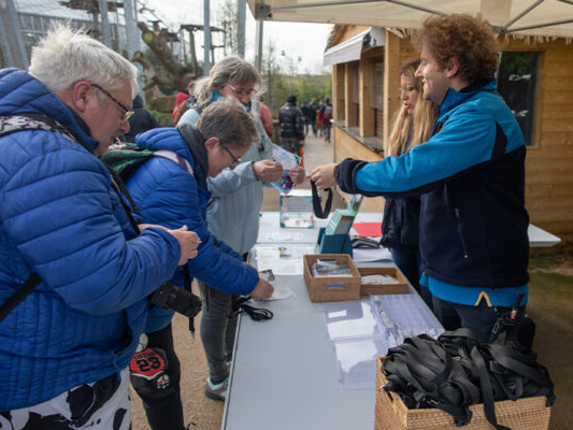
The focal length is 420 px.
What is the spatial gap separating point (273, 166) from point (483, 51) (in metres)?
1.13

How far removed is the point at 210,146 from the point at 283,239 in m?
1.28

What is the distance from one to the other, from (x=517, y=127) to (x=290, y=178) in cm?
117

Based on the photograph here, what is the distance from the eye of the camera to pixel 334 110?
10.7 metres

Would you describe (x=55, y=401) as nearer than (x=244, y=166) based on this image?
Yes

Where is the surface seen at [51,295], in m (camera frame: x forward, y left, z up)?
(1.01, 0.56, -0.19)

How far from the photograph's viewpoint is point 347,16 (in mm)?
3272

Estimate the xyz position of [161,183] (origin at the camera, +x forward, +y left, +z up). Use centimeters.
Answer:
(154, 45, 12)

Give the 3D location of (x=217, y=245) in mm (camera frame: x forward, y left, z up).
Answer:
(1878, 305, -136)

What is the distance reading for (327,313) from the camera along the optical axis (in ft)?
6.09

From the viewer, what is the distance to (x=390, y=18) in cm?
341

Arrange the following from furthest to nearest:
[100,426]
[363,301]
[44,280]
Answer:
[363,301], [100,426], [44,280]

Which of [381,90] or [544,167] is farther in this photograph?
[381,90]

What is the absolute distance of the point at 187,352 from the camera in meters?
3.21

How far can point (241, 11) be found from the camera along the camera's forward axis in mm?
9605

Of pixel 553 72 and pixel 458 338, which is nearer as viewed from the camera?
pixel 458 338

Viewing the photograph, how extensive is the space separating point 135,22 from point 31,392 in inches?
320

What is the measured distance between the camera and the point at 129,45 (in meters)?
7.74

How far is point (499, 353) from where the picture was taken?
912mm

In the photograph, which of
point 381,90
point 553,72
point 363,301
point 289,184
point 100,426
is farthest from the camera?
point 381,90

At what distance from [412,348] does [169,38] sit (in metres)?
14.8

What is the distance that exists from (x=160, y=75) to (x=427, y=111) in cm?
1362

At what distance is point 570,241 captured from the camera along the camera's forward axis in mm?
5188
